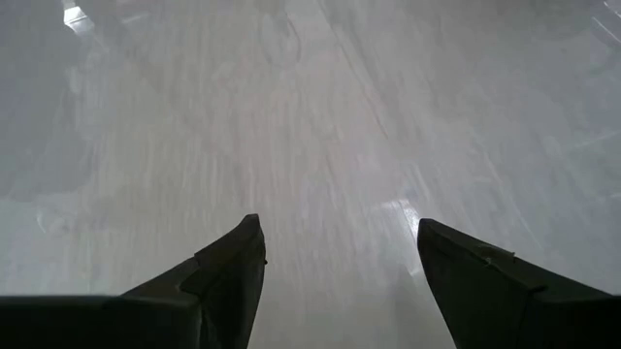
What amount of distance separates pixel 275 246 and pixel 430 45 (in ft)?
0.496

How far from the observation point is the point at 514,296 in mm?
62

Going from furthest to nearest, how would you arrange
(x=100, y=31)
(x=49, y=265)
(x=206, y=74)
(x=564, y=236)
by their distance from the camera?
(x=100, y=31) → (x=206, y=74) → (x=49, y=265) → (x=564, y=236)

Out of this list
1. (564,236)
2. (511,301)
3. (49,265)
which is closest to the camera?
(511,301)

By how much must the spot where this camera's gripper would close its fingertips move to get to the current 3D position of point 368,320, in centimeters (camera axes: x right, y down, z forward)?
(1.2, 4.2, 2.1)

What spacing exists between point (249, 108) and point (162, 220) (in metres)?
0.081

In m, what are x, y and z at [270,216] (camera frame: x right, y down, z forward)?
(-0.022, 0.021, 0.157)

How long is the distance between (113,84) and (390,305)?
226 millimetres

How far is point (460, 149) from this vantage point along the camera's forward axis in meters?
0.158

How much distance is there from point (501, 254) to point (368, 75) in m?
0.139

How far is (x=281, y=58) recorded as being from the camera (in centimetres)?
20.5

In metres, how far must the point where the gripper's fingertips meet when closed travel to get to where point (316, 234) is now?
0.043

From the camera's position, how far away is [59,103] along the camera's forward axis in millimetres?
215

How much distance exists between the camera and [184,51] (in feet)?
0.726

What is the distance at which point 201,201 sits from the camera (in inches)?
6.56

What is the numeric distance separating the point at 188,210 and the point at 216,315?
0.110 m

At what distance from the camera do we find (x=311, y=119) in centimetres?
18.0

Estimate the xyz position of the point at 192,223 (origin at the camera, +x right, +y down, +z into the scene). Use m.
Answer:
(-0.063, 0.025, 0.161)

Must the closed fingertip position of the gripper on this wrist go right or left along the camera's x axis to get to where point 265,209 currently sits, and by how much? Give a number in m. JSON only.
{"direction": "left", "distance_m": 0.035}

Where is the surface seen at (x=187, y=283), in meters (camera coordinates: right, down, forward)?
(-0.025, 0.021, 0.062)

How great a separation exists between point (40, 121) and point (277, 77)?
0.164 meters

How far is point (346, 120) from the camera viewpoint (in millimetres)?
176

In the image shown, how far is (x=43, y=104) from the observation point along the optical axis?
0.217m

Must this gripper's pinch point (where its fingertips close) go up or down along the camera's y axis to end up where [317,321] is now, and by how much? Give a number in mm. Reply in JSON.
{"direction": "down", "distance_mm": 43}

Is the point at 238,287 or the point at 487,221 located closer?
the point at 238,287

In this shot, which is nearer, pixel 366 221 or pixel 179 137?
pixel 366 221

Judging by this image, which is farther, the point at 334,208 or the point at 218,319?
the point at 334,208
